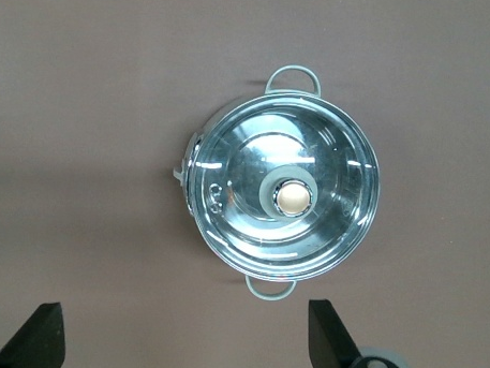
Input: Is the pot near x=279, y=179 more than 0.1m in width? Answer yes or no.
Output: Yes.
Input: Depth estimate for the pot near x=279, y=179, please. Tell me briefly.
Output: Its depth is about 0.486m.
